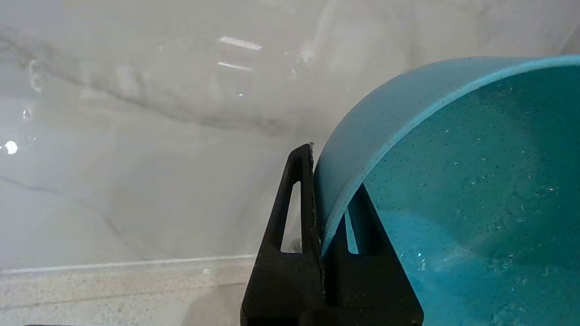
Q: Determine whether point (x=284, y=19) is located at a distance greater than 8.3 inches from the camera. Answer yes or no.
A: yes
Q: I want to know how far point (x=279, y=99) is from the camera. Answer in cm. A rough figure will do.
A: 44 centimeters
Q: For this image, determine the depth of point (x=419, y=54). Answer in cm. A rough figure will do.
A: 46 centimeters
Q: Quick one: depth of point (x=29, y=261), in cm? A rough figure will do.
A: 38 centimeters
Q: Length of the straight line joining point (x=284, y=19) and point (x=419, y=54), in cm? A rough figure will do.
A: 20 centimeters
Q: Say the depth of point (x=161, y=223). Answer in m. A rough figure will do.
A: 0.43 meters
